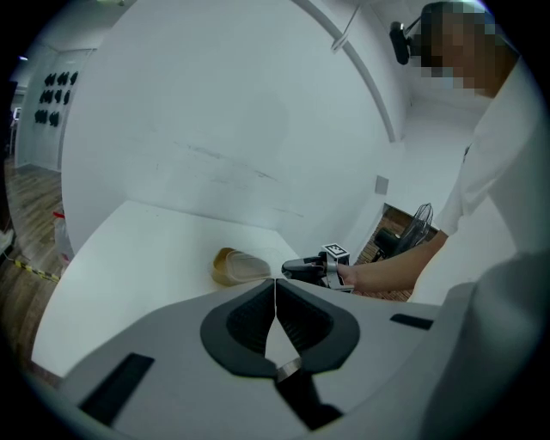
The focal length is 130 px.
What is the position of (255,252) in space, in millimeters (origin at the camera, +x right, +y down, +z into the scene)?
(-80, 136, 521)

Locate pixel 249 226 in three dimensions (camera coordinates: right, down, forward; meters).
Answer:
(-0.140, 0.040, 0.706)

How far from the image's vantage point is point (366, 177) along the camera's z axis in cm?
106.9

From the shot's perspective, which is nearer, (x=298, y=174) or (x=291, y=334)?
(x=291, y=334)

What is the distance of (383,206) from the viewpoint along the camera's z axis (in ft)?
4.714

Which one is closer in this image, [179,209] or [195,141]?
[195,141]

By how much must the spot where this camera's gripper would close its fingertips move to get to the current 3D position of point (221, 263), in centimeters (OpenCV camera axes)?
(-16.5, 7.6, 24.2)

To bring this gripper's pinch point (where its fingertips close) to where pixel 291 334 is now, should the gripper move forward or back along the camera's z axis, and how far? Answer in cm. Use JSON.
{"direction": "back", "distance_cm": 2.7}

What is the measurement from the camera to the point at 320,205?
3.048ft

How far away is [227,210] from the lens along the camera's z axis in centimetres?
61.9

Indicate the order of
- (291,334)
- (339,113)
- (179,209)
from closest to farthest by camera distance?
(291,334), (179,209), (339,113)

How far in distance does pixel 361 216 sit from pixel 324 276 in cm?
139.6

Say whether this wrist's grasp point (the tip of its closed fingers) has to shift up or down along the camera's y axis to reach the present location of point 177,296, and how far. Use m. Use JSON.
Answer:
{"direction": "down", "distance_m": 0.120}

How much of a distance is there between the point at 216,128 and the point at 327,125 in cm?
61.6

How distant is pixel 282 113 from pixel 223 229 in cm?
60.1

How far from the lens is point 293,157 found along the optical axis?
64.6cm

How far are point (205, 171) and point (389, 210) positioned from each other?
2002 millimetres

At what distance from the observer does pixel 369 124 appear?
2.560ft

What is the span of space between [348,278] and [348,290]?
34mm

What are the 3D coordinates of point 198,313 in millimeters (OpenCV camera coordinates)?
(-41, 50, 54)

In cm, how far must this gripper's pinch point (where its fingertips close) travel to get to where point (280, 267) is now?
41.4

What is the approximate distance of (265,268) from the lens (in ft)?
1.272

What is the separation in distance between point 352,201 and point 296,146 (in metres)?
0.830

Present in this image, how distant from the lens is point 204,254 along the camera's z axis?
37.8 cm

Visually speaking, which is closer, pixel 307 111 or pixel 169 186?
pixel 169 186

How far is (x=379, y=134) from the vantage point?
2.919ft

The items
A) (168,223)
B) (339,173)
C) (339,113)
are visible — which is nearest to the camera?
(168,223)
